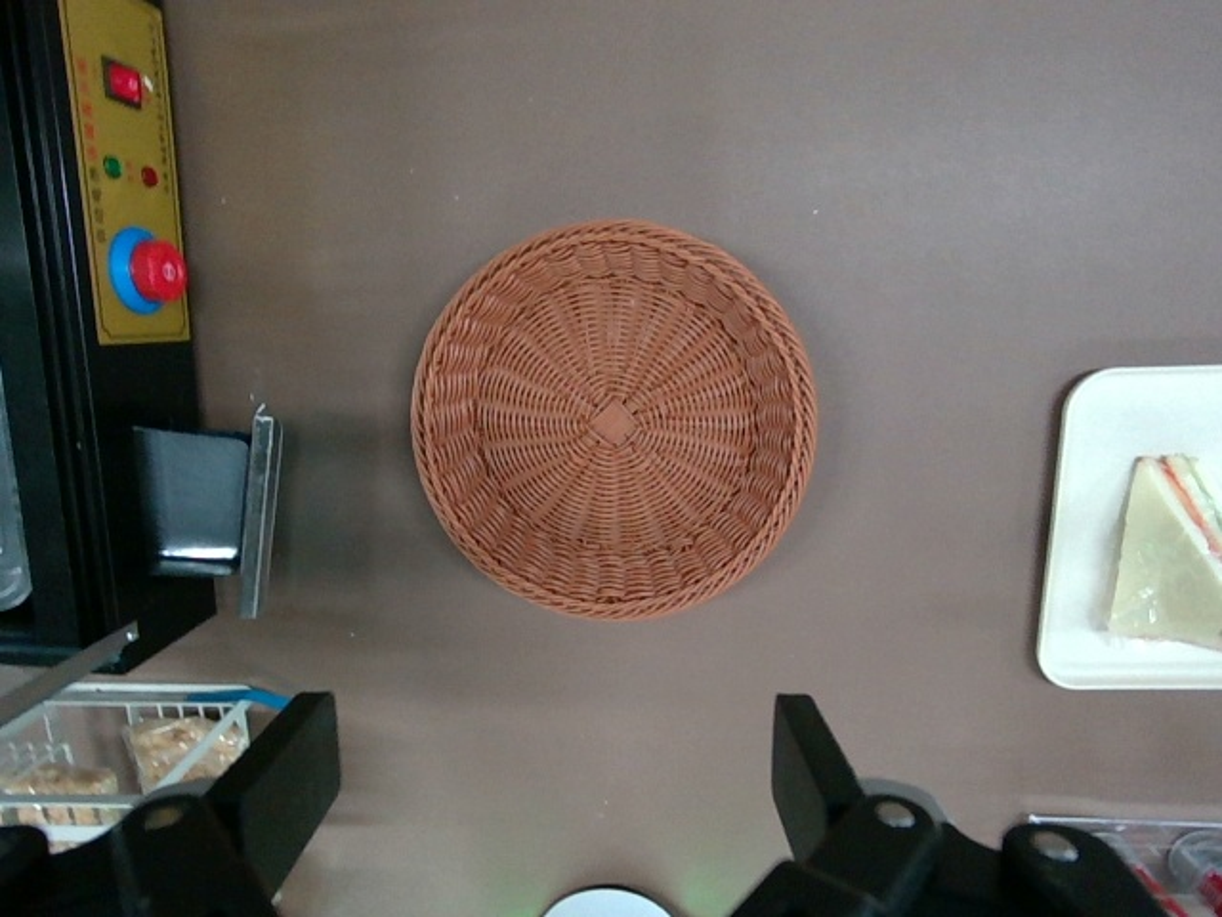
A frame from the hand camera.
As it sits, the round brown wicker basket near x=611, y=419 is 5.9 cm tall.
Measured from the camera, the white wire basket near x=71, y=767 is 67.3 cm away.
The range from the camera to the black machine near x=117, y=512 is 51.3 cm.
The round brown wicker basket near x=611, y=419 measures 29.0 cm across.
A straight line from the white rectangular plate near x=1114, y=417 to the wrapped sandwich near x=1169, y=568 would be 12.9 cm long.
